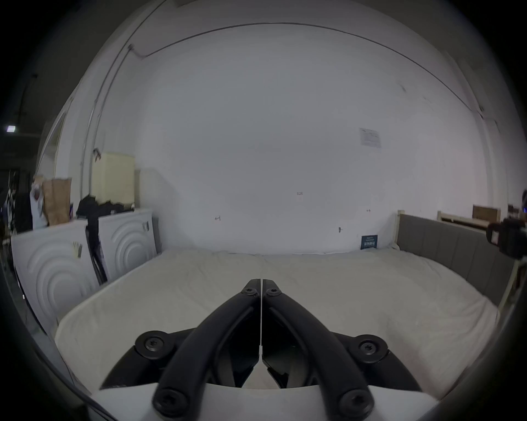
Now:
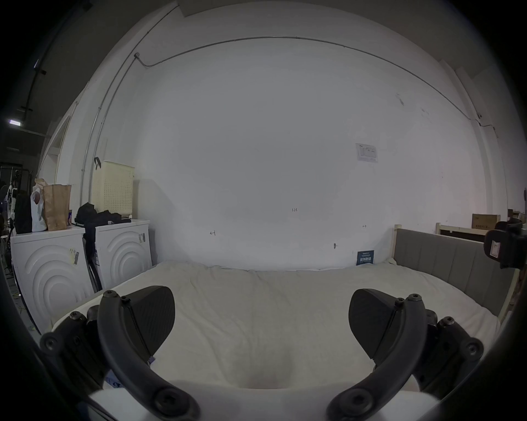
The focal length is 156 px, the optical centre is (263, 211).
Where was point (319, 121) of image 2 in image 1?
[323, 106]
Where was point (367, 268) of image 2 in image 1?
[371, 252]
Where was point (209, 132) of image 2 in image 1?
[211, 117]
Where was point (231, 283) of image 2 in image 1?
[239, 268]
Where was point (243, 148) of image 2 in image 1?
[247, 132]
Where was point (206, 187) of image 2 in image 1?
[210, 172]
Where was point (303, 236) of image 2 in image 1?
[308, 220]
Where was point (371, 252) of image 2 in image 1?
[375, 237]
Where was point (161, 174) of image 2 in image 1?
[163, 161]
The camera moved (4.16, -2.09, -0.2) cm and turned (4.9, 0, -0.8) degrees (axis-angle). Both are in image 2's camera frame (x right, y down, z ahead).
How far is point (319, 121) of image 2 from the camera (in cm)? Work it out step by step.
Match in image 1: (323, 106)
Lens distortion: too large to triangulate
Depth by eye ≈ 114.9 cm
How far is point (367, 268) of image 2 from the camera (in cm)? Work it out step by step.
Match in image 1: (371, 252)
Lens distortion: too large to triangulate
Depth by eye ≈ 101.7 cm
